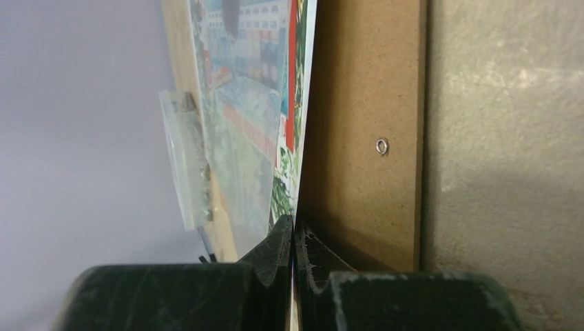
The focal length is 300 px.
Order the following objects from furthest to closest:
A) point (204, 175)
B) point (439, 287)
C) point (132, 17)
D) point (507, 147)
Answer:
1. point (132, 17)
2. point (204, 175)
3. point (507, 147)
4. point (439, 287)

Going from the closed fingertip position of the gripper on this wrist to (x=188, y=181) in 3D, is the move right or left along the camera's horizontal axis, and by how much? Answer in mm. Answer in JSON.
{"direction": "left", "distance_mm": 157}

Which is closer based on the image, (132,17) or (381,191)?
(381,191)

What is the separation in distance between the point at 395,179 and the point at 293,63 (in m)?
0.07

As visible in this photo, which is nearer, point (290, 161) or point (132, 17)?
point (290, 161)

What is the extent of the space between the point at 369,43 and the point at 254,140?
0.12m

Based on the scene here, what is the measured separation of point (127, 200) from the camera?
72.4cm

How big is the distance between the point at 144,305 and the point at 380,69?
0.257 ft

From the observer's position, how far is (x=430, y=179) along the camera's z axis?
0.08 metres

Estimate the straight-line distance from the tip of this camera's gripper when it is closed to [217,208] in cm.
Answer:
31.7

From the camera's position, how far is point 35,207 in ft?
2.11

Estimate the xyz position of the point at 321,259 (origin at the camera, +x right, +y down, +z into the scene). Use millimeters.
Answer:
(7, 26, 87)

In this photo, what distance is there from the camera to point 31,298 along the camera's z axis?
691 mm

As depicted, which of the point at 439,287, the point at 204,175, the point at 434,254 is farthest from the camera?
the point at 204,175

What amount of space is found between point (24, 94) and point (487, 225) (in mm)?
796

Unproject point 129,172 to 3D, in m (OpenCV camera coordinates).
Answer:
(-0.402, 0.006, 0.708)

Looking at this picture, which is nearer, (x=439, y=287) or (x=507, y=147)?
(x=439, y=287)

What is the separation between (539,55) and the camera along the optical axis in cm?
5.3

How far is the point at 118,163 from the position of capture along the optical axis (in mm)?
692

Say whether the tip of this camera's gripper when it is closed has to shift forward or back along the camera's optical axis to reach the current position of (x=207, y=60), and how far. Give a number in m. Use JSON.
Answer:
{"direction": "forward", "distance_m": 0.141}

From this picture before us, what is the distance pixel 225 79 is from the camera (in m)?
0.24

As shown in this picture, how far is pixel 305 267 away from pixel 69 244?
32.66 inches

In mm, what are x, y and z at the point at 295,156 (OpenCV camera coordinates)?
(-1, -6, 129)

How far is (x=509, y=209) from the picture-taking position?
2.47 inches

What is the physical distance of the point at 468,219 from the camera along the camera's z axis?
7.2cm

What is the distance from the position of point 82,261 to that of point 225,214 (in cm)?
56.6

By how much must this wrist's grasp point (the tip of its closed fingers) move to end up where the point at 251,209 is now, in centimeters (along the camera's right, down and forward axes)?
(-3.6, 0.6, 9.3)
